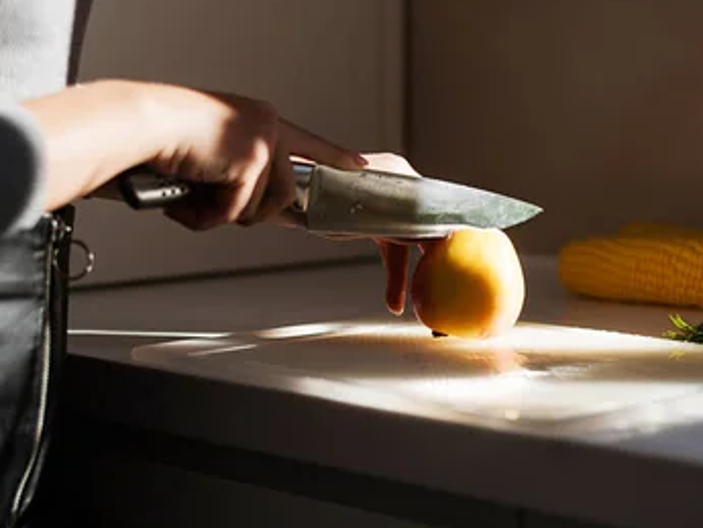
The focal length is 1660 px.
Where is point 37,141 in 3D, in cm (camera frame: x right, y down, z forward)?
(-15, -6, 80)

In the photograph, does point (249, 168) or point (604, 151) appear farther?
point (604, 151)

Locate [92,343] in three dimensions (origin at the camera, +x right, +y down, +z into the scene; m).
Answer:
(-0.18, 0.06, 1.14)

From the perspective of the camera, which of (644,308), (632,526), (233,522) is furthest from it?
(644,308)

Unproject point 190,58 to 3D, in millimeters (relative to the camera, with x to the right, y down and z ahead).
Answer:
(-156, -200, 1608)

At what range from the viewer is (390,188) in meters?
1.03

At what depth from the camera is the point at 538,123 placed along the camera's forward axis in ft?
5.68

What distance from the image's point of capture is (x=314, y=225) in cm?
100

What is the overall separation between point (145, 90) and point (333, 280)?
768mm

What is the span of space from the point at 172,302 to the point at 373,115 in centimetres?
46

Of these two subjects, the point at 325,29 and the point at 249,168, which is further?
the point at 325,29

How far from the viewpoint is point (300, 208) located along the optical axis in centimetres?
100

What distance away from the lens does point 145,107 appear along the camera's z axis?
870mm

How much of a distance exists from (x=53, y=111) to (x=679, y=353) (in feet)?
1.44

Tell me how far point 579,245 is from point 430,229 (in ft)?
1.27

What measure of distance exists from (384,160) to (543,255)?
26.0 inches

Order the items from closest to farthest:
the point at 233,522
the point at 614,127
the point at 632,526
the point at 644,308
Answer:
the point at 632,526, the point at 233,522, the point at 644,308, the point at 614,127

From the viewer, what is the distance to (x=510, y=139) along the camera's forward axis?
1.76 m

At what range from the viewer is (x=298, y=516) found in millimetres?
966

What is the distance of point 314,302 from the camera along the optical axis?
1.43 metres

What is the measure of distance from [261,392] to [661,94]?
2.56 ft

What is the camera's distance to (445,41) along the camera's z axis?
182 centimetres
